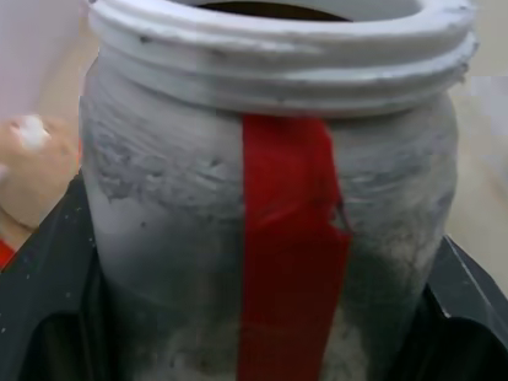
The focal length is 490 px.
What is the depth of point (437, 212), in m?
0.057
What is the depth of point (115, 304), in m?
0.063
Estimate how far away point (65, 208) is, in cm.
7.2
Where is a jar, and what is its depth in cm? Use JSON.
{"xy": [169, 196], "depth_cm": 5.4}
